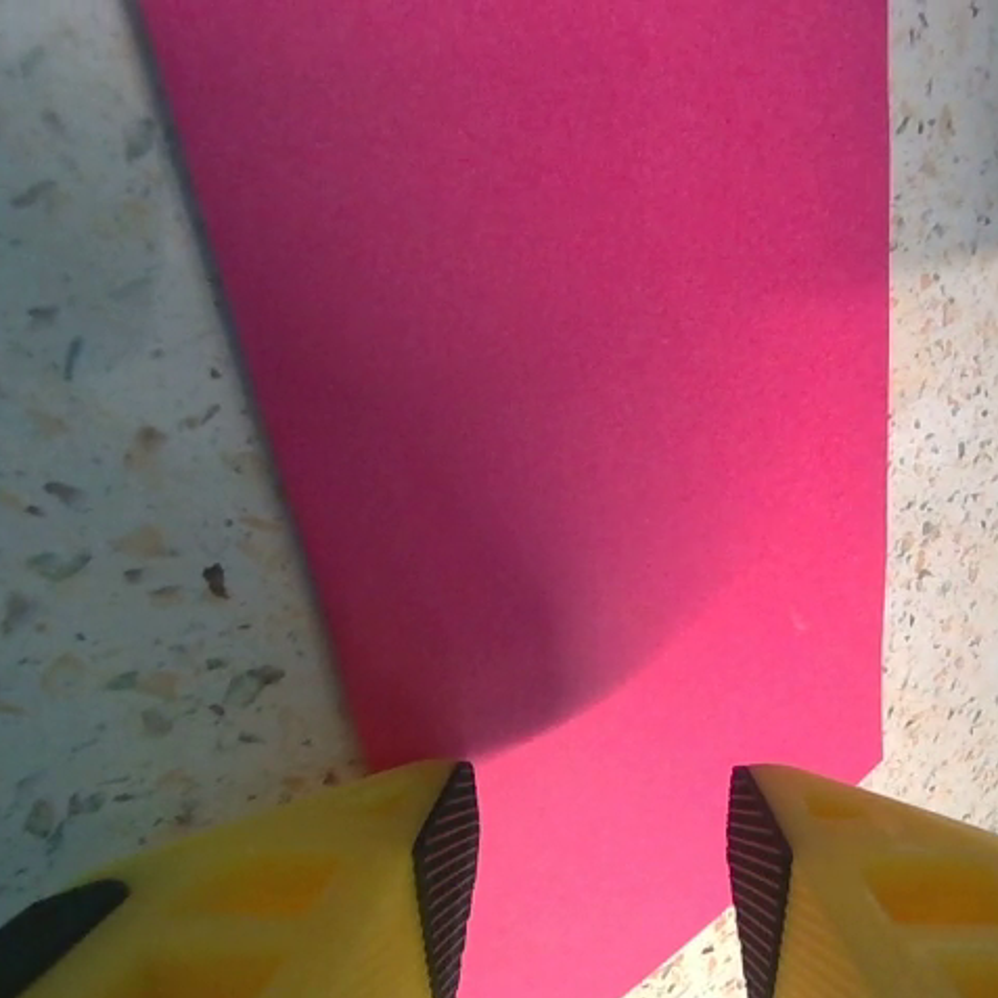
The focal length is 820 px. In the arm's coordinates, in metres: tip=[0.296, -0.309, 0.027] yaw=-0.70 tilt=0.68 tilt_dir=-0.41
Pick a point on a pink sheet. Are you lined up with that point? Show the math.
Pink sheet: pixel (553, 252)
Going straight down, the gripper lands at: (527, 737)
Gap right in the image: about 0.005 m
Gap up in the image: about 0.059 m
Image right, in the arm's axes = (cos(yaw), sin(yaw)) = (cos(-0.70), sin(-0.70)) = (0.765, -0.644)
Image up, in the arm's axes = (-sin(yaw), cos(yaw)) = (0.644, 0.765)
Move = gap right * image right + gap up * image up = 0.005 * (0.765, -0.644) + 0.059 * (0.644, 0.765) = (0.042, 0.042) m
Target = tip + move = (0.296, -0.309) + (0.042, 0.042) = (0.338, -0.267) m
Length of the move = sqrt(0.042^2 + 0.042^2) = 0.059 m
Lined up (within 0.02 m)? 0.059 >= 0.02, so no
